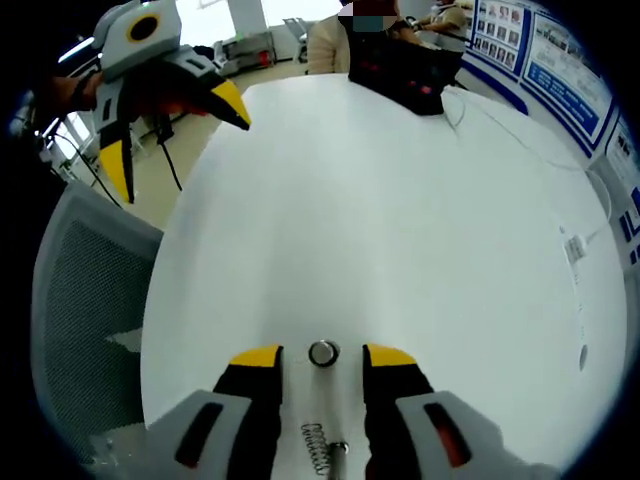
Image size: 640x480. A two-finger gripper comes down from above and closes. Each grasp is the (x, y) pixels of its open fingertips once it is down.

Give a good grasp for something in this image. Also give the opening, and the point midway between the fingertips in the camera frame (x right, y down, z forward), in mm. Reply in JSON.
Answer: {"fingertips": [[312, 327], [340, 376]], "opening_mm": 38, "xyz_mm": [2, 67, 123]}

